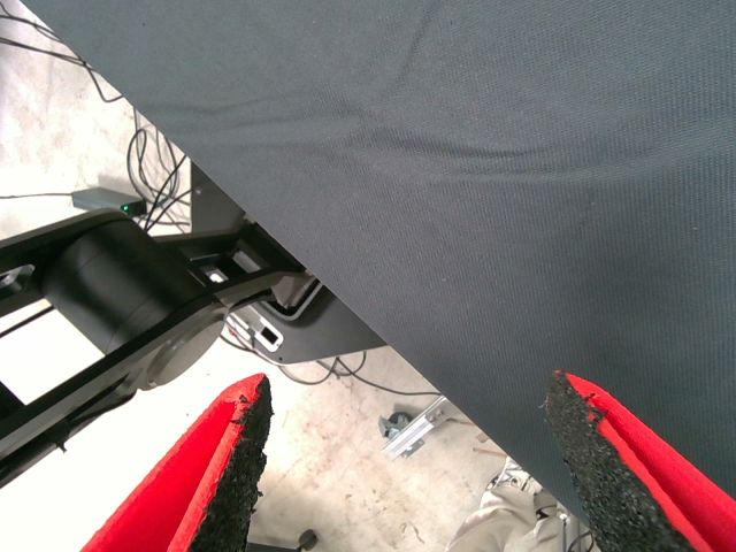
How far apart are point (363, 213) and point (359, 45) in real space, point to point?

My estimate is 5.8 cm.

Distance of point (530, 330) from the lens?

Around 16.3 cm.

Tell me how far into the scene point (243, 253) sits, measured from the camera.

77.5 cm or so.

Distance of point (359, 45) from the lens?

It's 15.0 cm away.

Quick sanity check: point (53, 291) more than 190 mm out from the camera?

yep

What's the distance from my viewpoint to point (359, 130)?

Maybe 16.1 cm.

